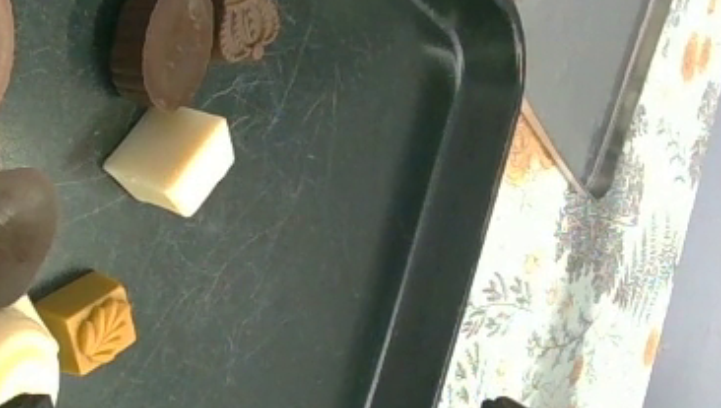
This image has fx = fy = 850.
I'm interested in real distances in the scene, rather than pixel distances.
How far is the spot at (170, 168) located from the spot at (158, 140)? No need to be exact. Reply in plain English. Looks like 1 cm.
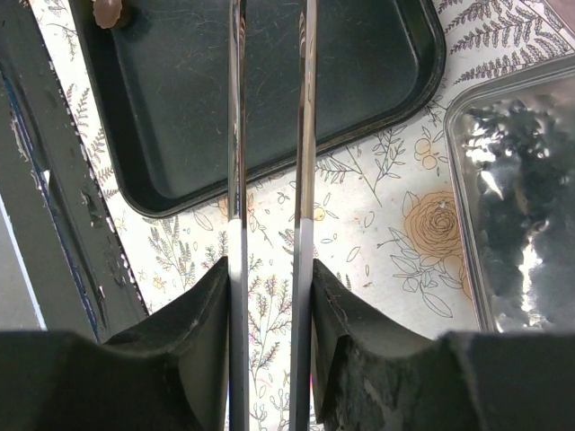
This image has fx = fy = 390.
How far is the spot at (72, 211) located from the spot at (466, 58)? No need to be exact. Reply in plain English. Looks like 33 cm.
